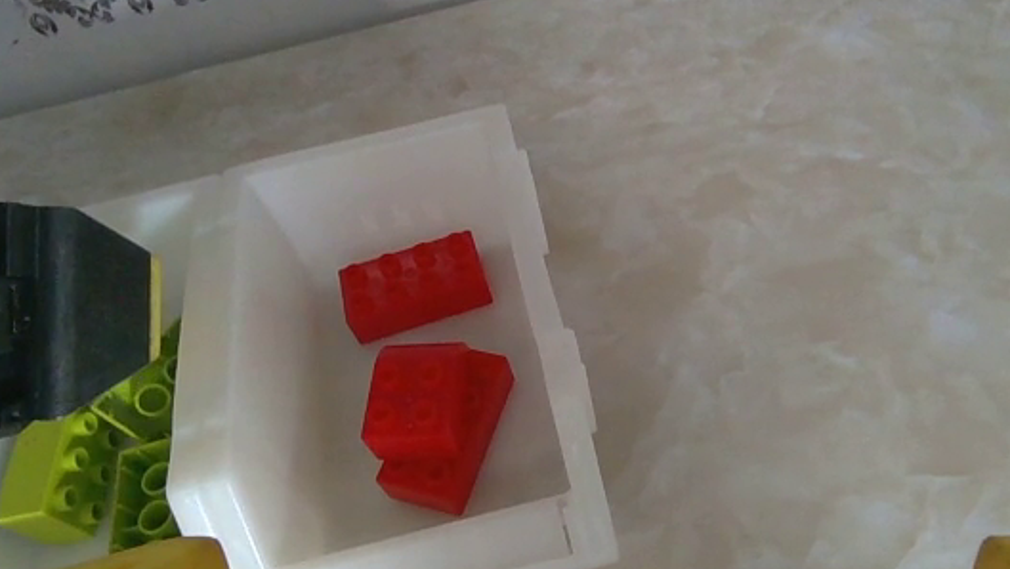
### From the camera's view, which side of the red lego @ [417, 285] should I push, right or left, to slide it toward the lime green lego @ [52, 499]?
right

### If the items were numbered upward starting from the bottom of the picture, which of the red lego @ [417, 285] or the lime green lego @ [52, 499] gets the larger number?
the red lego

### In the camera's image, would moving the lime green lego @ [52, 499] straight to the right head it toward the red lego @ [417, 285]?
yes

